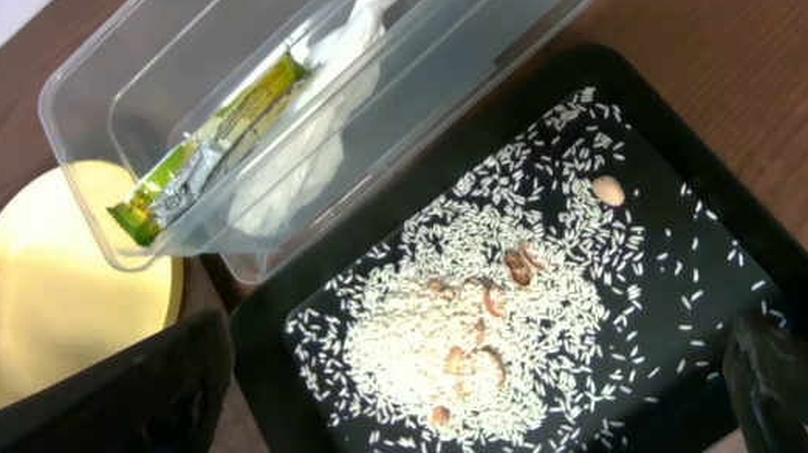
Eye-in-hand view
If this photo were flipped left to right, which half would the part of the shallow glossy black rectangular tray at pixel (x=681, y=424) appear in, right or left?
left

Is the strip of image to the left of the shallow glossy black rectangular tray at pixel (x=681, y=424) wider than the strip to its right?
yes

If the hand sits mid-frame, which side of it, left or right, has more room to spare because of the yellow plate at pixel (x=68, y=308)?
right

